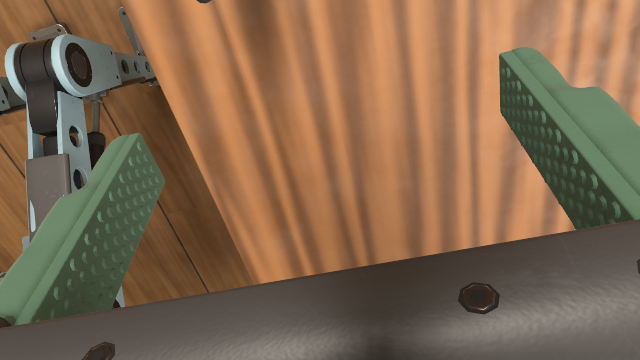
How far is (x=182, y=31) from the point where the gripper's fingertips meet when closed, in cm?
29.4

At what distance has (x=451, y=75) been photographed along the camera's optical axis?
0.429m

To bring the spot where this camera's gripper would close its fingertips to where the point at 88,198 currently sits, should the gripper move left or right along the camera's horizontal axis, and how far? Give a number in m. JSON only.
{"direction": "left", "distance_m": 0.059}

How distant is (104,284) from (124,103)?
49.00 inches

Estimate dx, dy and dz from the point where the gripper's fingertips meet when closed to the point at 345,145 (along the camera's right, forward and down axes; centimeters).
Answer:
(2.5, 31.8, -1.5)

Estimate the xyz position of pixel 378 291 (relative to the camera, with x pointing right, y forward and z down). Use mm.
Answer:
(8, 63, 14)

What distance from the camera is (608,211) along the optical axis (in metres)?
0.088

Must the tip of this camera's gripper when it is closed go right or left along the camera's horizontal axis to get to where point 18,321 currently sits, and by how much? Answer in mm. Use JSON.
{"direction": "left", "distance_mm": 58}

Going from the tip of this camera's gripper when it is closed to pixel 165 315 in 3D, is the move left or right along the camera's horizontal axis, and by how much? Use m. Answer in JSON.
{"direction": "left", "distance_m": 0.021}

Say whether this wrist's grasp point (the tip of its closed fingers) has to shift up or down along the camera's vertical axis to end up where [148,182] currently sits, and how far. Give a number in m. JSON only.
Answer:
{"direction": "down", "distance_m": 0.019}

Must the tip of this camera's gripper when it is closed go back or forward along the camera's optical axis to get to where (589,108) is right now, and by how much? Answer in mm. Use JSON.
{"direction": "back", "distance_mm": 47}

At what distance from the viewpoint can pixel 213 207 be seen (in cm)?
146.3

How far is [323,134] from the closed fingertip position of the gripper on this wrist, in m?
0.312

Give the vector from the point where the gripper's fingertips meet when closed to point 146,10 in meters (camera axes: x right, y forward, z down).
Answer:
(-0.140, 0.240, -0.119)

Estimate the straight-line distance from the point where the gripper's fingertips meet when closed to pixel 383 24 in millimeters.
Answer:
278

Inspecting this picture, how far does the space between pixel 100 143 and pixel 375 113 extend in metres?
0.566

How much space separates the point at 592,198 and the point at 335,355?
6.5 cm

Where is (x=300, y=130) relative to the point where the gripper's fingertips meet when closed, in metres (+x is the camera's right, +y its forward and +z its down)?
(-0.018, 0.308, -0.029)

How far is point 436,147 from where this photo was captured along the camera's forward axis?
0.473m

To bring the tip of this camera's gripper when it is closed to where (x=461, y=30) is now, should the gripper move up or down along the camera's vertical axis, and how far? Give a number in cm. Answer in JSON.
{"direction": "up", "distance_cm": 10.7}
